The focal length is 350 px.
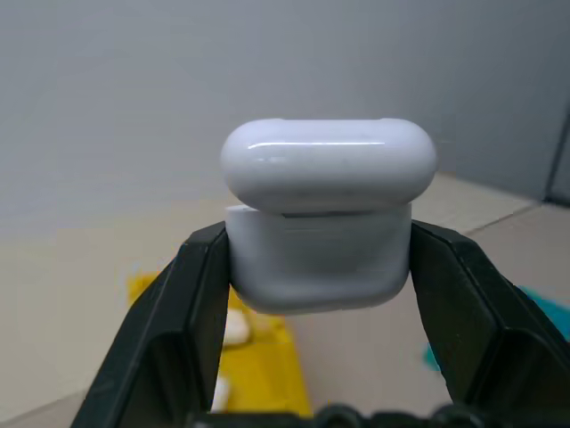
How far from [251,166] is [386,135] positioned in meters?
0.029

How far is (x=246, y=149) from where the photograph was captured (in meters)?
0.071

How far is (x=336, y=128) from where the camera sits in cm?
7.5

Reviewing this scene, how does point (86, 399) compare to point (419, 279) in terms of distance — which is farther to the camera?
point (419, 279)

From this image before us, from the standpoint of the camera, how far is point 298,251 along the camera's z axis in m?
0.085

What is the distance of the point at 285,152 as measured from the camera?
70 mm

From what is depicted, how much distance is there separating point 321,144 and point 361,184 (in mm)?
12

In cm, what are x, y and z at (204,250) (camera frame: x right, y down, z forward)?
(-1.8, 0.8, 7.8)

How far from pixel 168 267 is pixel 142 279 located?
11.37 inches

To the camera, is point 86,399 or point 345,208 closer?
point 86,399

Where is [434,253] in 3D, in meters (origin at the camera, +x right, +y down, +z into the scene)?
(0.035, 0.009, 0.081)

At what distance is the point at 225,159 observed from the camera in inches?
2.96

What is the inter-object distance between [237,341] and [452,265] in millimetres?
278

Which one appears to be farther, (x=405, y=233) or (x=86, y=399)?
(x=405, y=233)

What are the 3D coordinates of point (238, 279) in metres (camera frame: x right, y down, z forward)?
(-0.012, 0.017, 0.090)

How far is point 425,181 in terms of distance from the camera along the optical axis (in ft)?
0.252

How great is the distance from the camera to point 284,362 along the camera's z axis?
23.7cm

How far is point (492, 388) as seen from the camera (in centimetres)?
6.4

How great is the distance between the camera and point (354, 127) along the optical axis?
0.075 meters

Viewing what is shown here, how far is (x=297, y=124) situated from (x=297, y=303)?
4.4 centimetres
